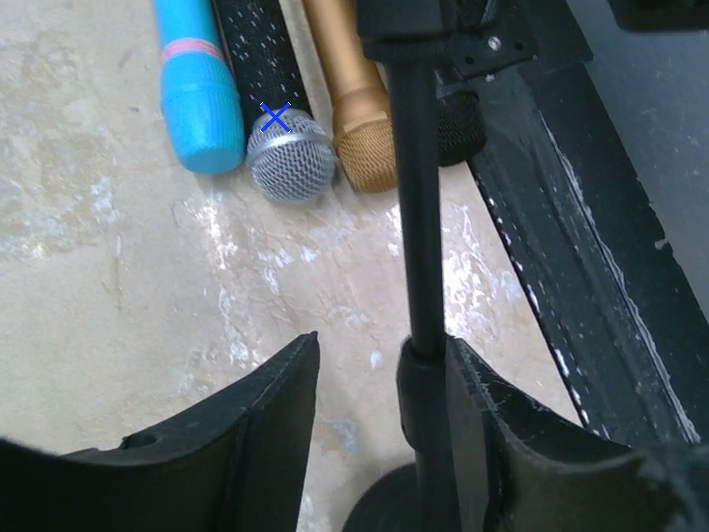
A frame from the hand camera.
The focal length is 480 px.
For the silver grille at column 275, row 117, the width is 4.9 cm.
